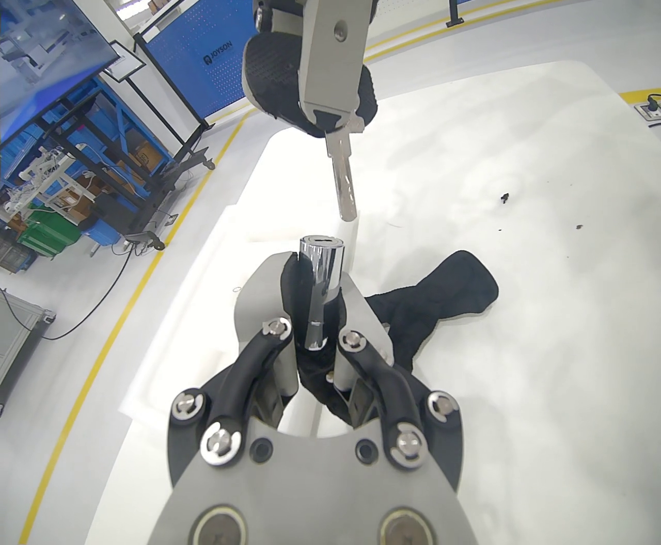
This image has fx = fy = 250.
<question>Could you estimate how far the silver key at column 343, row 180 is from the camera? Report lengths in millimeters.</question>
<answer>Approximately 106mm.</answer>
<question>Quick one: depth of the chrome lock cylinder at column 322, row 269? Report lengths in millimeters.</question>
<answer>Approximately 100mm.</answer>
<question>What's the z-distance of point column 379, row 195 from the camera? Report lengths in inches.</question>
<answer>Approximately 13.6in.</answer>
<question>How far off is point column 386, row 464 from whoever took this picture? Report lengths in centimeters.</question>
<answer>Approximately 5.6cm.</answer>
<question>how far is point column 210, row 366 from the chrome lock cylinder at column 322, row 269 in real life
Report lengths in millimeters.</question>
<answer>Approximately 209mm.</answer>
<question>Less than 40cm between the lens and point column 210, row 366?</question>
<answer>Yes.</answer>
